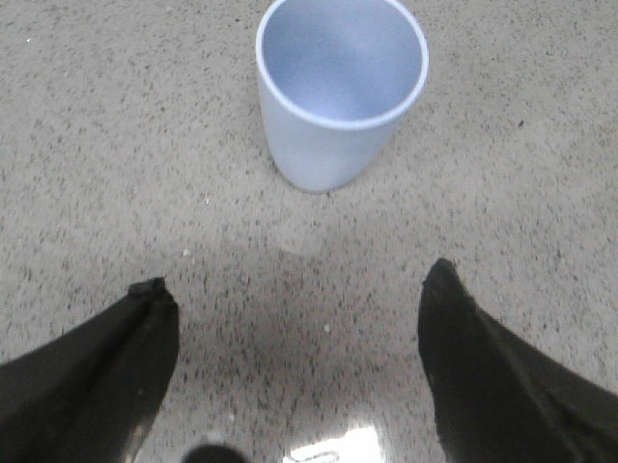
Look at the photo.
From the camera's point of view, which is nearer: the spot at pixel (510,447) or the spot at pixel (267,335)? The spot at pixel (510,447).
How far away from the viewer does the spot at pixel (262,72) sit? 206 mm.
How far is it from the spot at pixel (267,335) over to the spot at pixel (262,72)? 145 mm.
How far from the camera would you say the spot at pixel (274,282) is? 280 mm.
